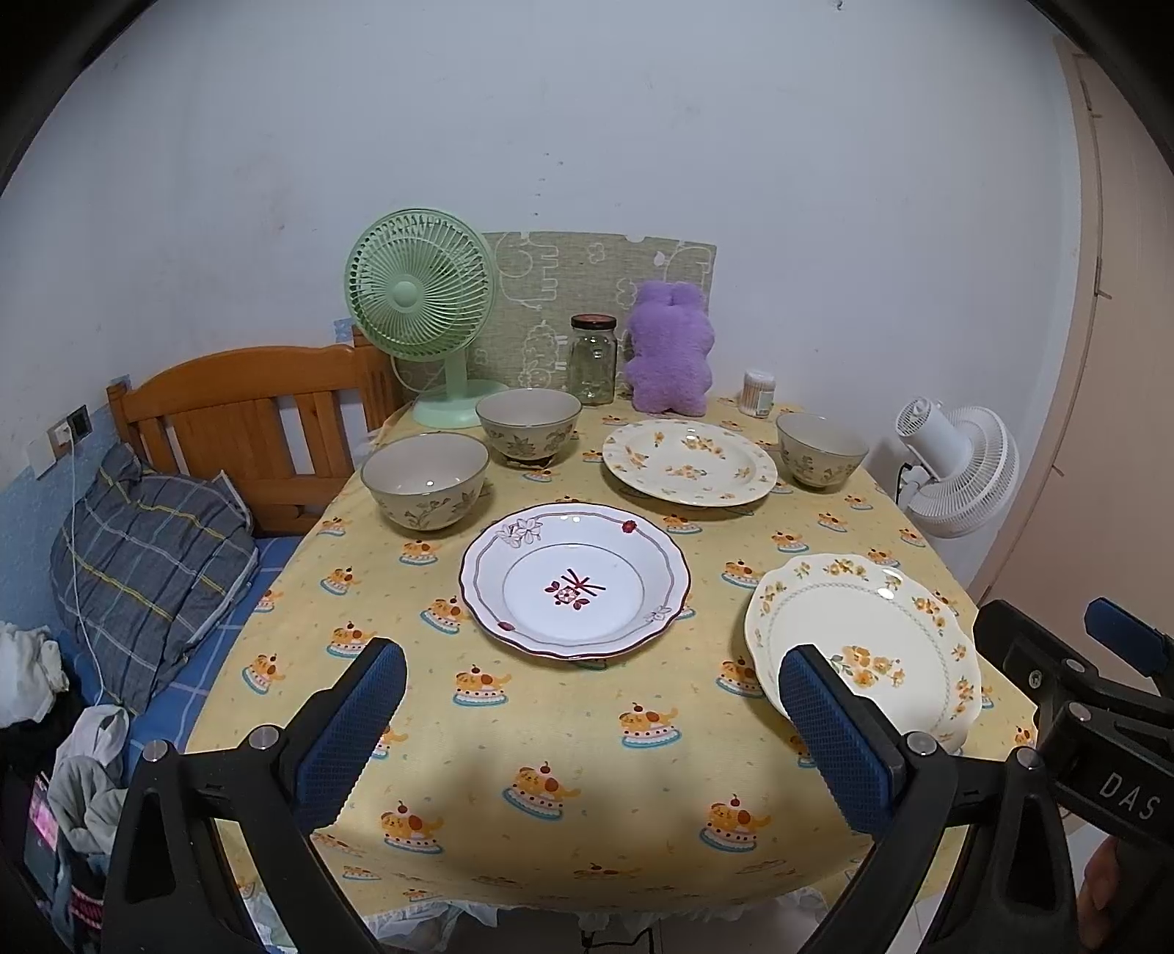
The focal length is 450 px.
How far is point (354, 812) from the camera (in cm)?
19.6
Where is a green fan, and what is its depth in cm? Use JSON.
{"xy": [422, 276], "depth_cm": 46.7}
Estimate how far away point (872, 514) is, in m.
0.49
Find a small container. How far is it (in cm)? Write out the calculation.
Position in the image: (593, 349)
Opposite edges: (570, 358), (616, 360)
Size in pixels = sqrt((616 - 570)^2 + (360 - 358)^2) = 46 px
Real size ≈ 7.2 cm
Depth = focal length * real size / size in pixels = 450 * 7.2 / 46 = 70.4 cm
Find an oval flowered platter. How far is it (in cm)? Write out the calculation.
Position in the image: (682, 461)
Opposite edges: (603, 445), (776, 479)
Size in pixels = sqrt((776 - 603)^2 + (479 - 445)^2) = 176 px
Real size ≈ 20.4 cm
Depth = focal length * real size / size in pixels = 450 * 20.4 / 176 = 52.2 cm
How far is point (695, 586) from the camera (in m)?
0.38
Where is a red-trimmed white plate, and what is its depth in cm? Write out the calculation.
Position in the image: (564, 581)
Opposite edges: (460, 581), (689, 581)
Size in pixels = 689 - 460 = 229 px
Real size ≈ 17.4 cm
Depth = focal length * real size / size in pixels = 450 * 17.4 / 229 = 34.2 cm
